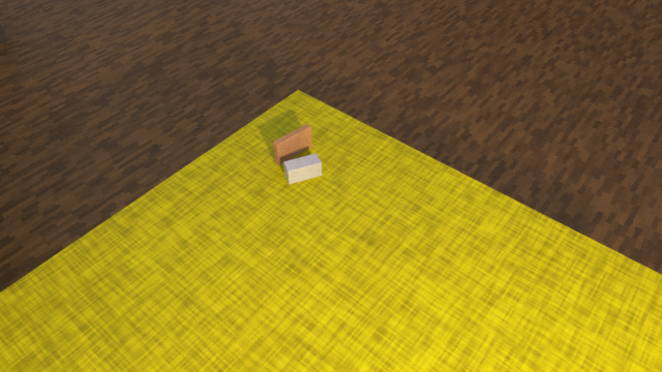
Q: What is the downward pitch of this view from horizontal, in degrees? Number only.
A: 47
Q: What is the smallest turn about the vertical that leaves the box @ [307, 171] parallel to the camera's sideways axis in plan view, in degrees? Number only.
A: 21
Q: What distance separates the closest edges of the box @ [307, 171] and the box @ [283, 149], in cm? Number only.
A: 2.5
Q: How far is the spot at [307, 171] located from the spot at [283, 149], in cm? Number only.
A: 6.4
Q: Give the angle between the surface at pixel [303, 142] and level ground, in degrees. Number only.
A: 90
